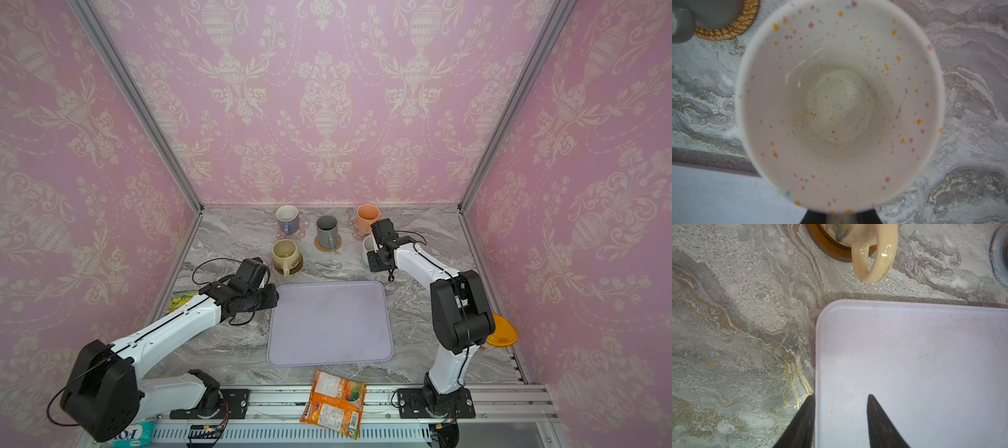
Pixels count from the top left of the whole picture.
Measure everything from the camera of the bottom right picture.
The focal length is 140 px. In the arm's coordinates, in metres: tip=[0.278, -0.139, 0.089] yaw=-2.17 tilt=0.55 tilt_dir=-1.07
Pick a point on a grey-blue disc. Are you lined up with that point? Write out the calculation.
Grey-blue disc: at (1000, 265)
Where the gripper would land: (825, 369)
Gap right in the picture ≈ 0.310 m
Gap up in the picture ≈ 0.150 m
Picture right, in the arm's axes = (cos(yaw), sin(yaw)) = (cos(-2.17), sin(-2.17)) = (-0.564, -0.826)
Picture up, in the arm's axes = (-sin(yaw), cos(yaw)) = (0.826, -0.564)
Move = gap right × picture right + gap up × picture up = 0.310 × (-0.564, -0.826) + 0.150 × (0.826, -0.564) = (-0.051, -0.341) m
Target = tip + move = (0.278, -0.139) + (-0.051, -0.341) = (0.227, -0.480) m
Length of the move = √((-0.051)² + (-0.341)²) = 0.345 m
Lined up (within 0.02 m)? 0.345 ≥ 0.02, so no
